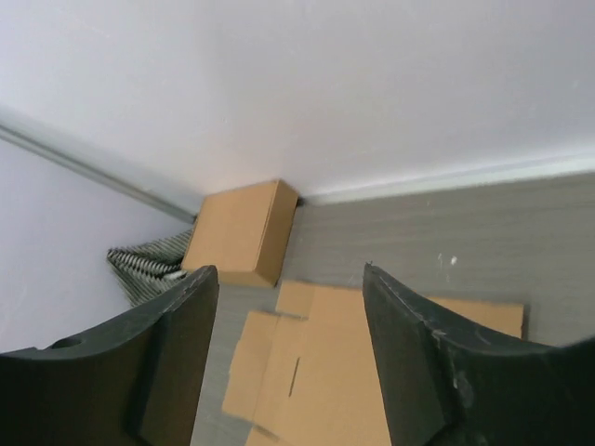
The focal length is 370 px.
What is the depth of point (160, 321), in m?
0.09
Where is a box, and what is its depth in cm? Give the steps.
Pixel: (243, 228)
Endpoints: (227, 282), (251, 186)
Size in pixels = sqrt((251 - 227)^2 + (282 - 186)^2) = 99 px
Physical size: about 20.2 cm
Distance = focal length * physical size / size in pixels = 370 * 20.2 / 99 = 75.5 cm
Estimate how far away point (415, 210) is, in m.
0.54
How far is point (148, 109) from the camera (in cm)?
57.3
